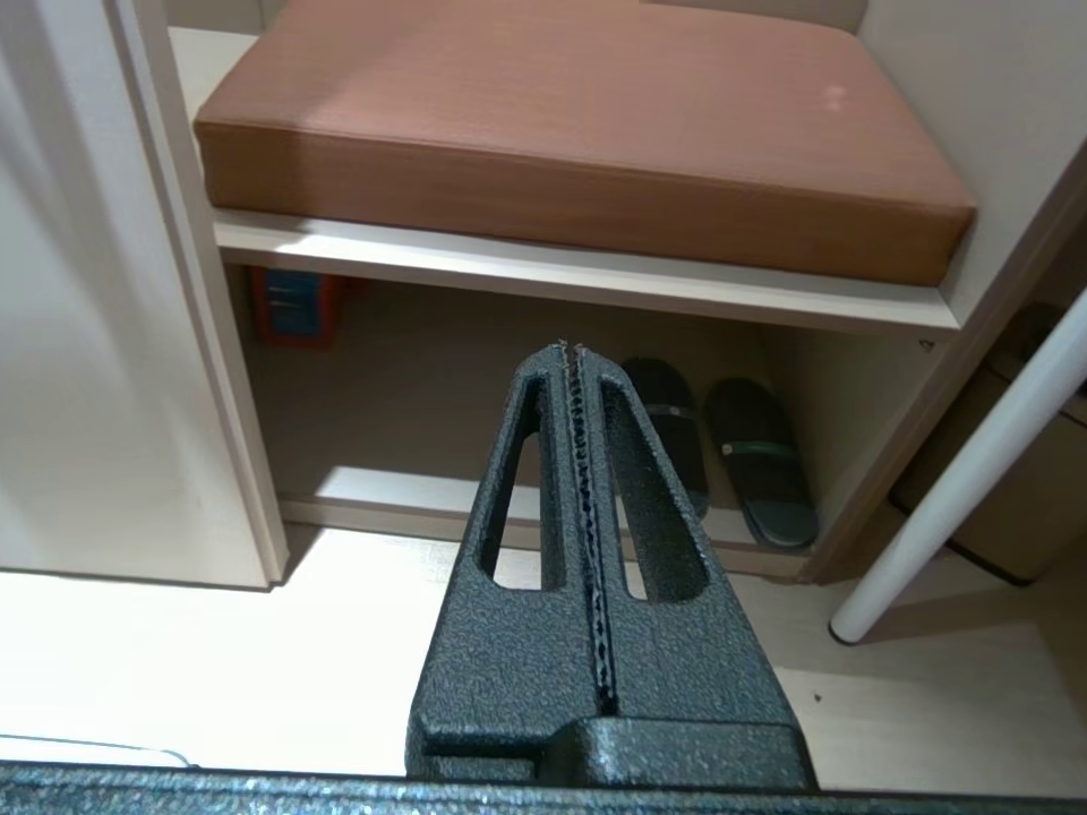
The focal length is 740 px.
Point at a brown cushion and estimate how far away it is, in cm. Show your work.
Location: (626, 126)
Opposite edges: (223, 80), (944, 161)
Apparent span = sqrt((944 - 223)^2 + (161 - 80)^2) = 726 px
Actual span: about 67.4 cm
Depth = focal length * actual span / apparent span = 740 * 67.4 / 726 = 68.7 cm
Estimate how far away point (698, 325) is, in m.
1.187
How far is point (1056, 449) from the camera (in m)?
0.853
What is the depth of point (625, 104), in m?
0.703
